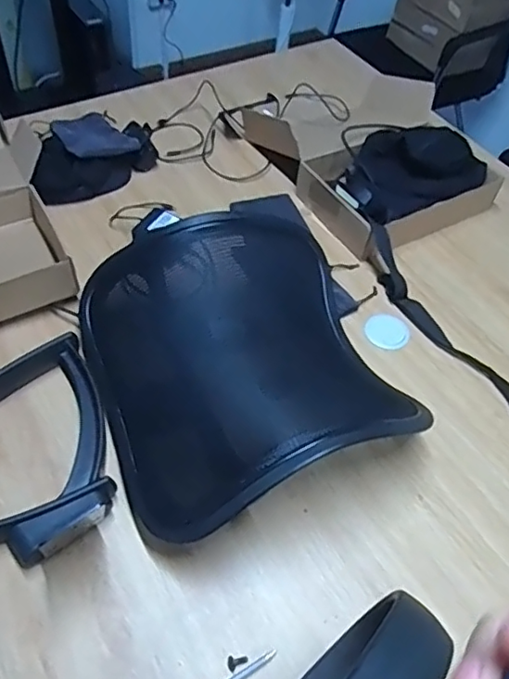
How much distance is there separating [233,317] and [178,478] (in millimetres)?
250

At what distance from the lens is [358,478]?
741 mm

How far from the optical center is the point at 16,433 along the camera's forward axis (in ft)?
2.427

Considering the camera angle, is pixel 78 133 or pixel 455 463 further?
pixel 78 133

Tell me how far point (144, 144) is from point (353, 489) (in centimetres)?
73.8

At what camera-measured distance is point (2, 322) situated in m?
0.843

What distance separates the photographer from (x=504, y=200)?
114.5 cm

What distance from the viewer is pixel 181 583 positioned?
64.1cm

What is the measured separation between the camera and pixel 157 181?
1.122 meters

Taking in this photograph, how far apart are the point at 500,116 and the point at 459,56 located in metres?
0.457

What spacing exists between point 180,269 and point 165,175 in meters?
0.363

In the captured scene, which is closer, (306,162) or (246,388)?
(246,388)

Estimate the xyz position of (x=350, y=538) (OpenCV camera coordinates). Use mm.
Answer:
(117, 242, 692)

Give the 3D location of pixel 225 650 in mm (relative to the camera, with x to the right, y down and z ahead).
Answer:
(-31, 332, 596)

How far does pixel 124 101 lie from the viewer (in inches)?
49.79

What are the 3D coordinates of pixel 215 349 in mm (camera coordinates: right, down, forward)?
(-56, 15, 826)

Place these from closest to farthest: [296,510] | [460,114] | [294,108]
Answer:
1. [296,510]
2. [294,108]
3. [460,114]

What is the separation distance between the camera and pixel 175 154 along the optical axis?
1164 mm

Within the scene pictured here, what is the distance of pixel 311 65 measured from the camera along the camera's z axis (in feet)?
4.571

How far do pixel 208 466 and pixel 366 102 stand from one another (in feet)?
3.106

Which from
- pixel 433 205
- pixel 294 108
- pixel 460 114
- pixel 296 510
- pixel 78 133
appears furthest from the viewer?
pixel 460 114

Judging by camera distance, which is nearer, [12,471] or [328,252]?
[12,471]

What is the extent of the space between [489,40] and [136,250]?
1.822 meters
